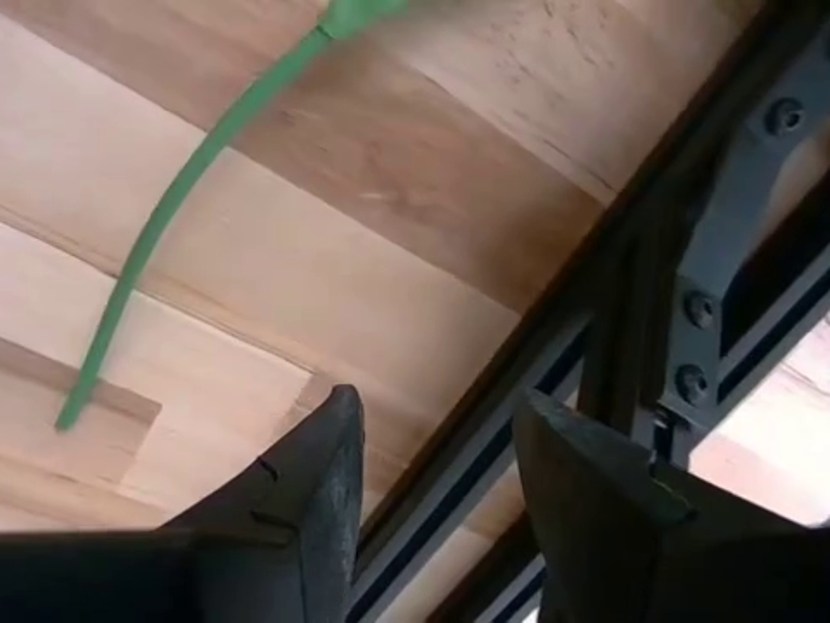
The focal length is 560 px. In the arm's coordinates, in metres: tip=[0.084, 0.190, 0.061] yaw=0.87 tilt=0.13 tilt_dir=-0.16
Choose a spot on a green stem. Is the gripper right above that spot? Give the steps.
Green stem: pixel (168, 218)
Where the gripper would land: (411, 258)
Offset right in the image ≈ -0.072 m
Offset up in the image ≈ 0.017 m
Image right, in the arm's axes = (cos(yaw), sin(yaw)) = (cos(0.87), sin(0.87)) = (0.645, 0.764)
Image up, in the arm's axes = (-sin(yaw), cos(yaw)) = (-0.764, 0.645)
Move = offset right × image right + offset up × image up = -0.072 × (0.645, 0.764) + 0.017 × (-0.764, 0.645) = (-0.059, -0.044) m
Target = tip + move = (0.084, 0.190) + (-0.059, -0.044) = (0.025, 0.146) m
Distance to move = √((-0.059)² + (-0.044)²) = 0.074 m
Lined up (within 0.02 m)? 0.074 ≥ 0.02, so no
